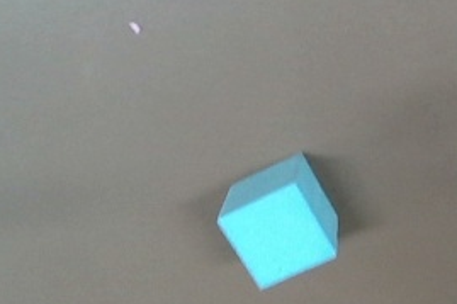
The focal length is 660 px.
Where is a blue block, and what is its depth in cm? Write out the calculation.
Location: (279, 218)
Edge pixels: (255, 175), (303, 270)
Span in the image = √((303 − 255)² + (270 − 175)²) = 106 px
Physical span ≈ 7.6 cm
Distance = focal length × physical span ÷ span in the image = 660 × 7.6 ÷ 106 = 47.3 cm
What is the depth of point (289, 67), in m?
0.461
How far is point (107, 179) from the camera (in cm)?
49.2
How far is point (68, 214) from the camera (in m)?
0.503
